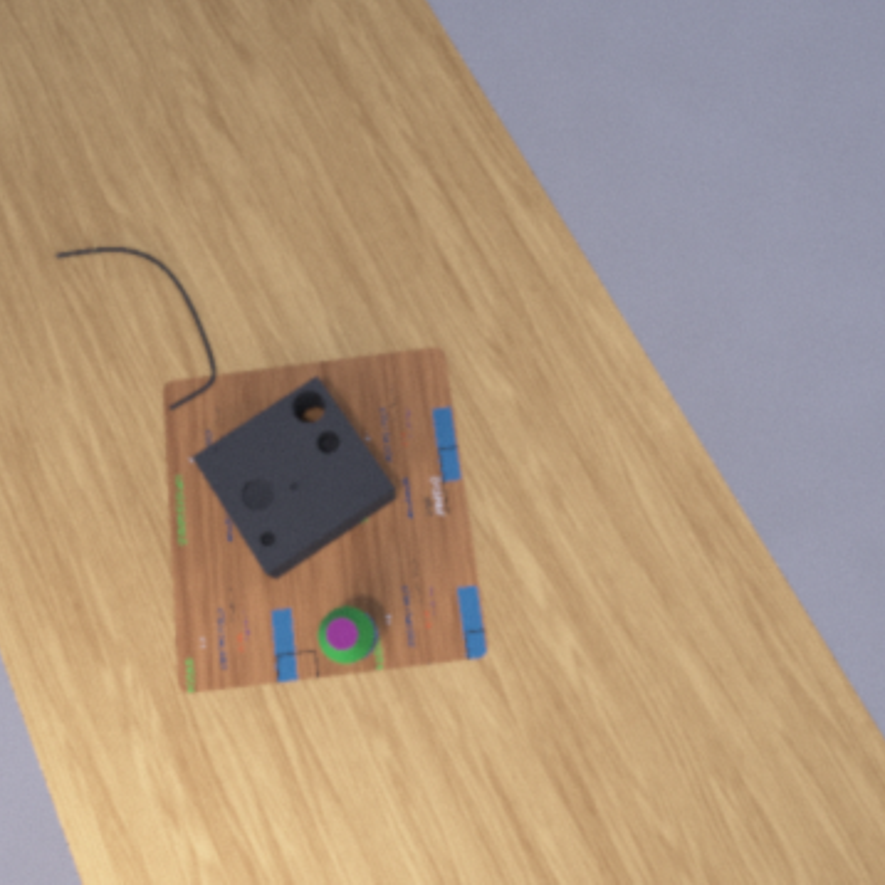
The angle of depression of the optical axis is 76°.
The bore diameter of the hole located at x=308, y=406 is 3.9 centimetres.
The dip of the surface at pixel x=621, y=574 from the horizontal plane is 0°.
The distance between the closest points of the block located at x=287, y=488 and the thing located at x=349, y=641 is 7.4 centimetres.
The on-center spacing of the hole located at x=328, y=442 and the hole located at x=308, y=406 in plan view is 4.7 centimetres.
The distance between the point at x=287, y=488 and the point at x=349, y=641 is 19.8 centimetres.
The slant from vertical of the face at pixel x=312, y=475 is 90°.
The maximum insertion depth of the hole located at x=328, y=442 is 3.2 centimetres.
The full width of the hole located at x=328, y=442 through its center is 2.6 centimetres.
